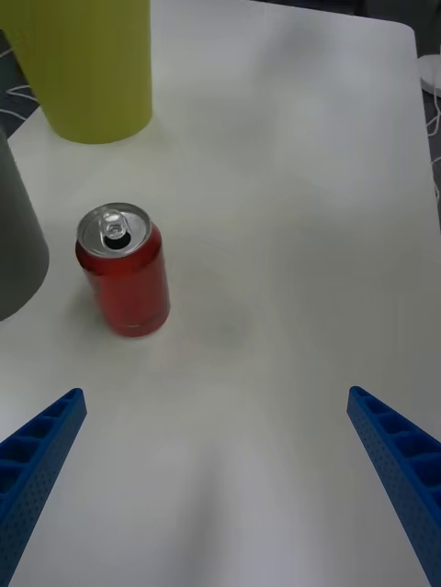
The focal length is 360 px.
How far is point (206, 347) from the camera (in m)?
0.358
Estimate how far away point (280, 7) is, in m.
0.821
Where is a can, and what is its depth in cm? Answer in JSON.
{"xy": [123, 258], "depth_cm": 25.7}
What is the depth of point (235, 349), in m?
0.359
